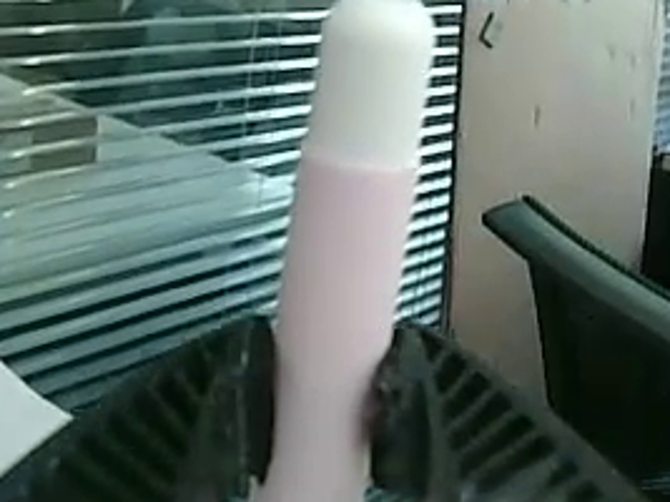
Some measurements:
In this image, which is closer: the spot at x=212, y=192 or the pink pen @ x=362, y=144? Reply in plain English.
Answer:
The pink pen @ x=362, y=144 is in front.
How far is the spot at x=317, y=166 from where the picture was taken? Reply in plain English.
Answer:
12.9 cm, roughly.
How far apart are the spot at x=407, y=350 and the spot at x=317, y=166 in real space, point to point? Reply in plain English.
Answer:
roughly 2.4 cm
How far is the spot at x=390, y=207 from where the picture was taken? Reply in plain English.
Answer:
It's roughly 13.0 cm from the lens.
